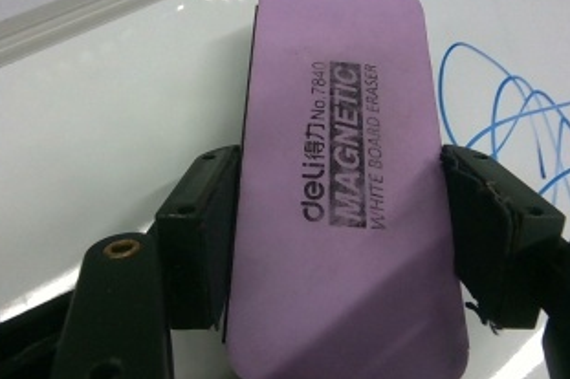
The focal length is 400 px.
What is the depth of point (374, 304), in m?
0.077
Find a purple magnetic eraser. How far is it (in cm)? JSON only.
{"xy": [347, 314], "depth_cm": 7.6}
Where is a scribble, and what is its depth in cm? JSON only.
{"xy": [525, 105], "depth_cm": 14.4}
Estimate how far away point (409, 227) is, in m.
0.082
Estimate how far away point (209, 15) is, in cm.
14.7
